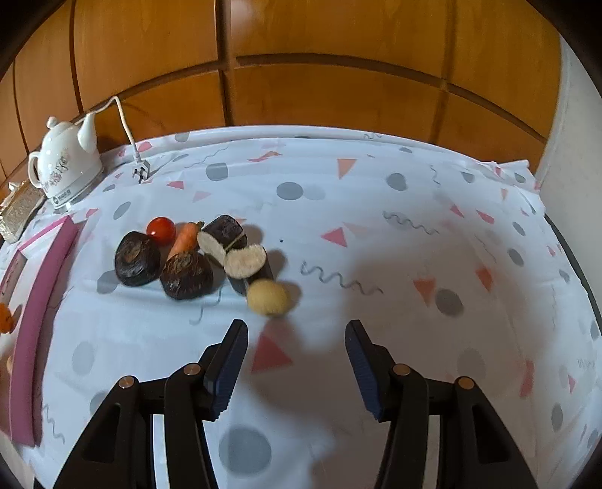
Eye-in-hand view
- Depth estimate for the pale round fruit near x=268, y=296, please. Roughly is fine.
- Approximately 14 centimeters.
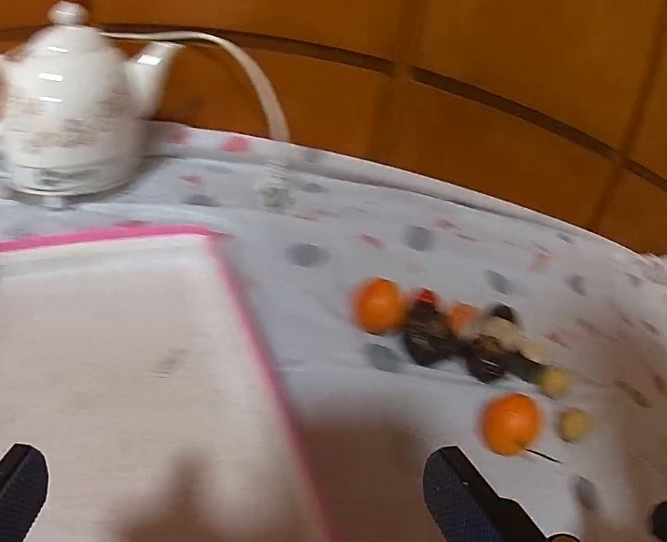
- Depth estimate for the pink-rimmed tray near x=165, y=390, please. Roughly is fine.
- Approximately 23 centimeters.
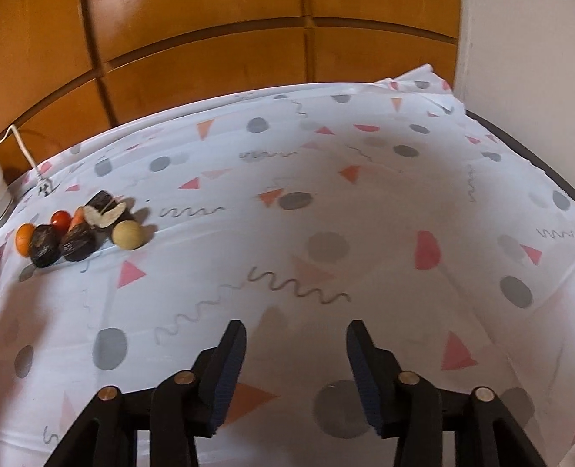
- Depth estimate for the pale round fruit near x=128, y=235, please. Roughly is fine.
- Approximately 19 centimeters.
